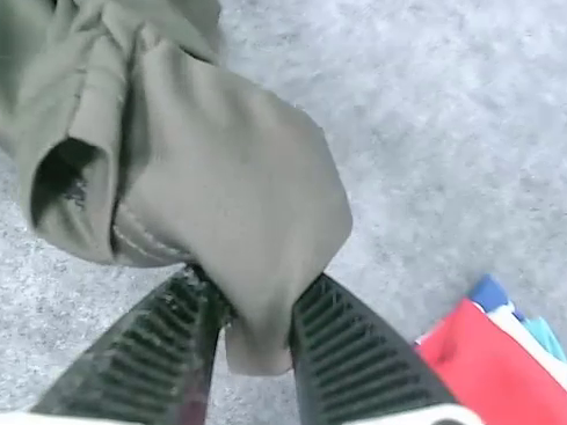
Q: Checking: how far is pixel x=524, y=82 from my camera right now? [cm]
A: 29.9 centimeters
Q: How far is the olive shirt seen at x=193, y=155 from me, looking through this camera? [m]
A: 0.135 meters
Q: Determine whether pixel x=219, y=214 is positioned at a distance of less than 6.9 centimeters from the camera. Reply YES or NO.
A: NO
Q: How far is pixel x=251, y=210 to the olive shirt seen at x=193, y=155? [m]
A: 0.021 meters
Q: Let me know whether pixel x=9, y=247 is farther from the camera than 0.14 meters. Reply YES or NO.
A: YES
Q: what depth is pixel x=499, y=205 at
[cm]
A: 31.3 centimeters
